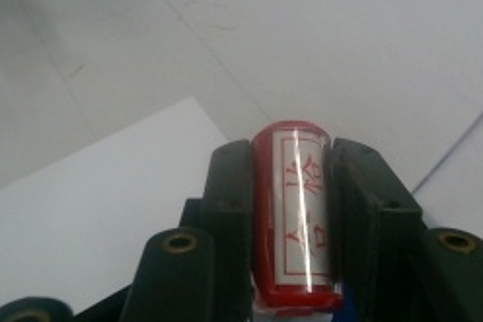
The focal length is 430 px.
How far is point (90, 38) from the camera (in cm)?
29.4
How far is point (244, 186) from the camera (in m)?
0.085
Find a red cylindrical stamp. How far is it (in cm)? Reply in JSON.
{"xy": [298, 293], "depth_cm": 8.2}
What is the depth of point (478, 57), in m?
0.280
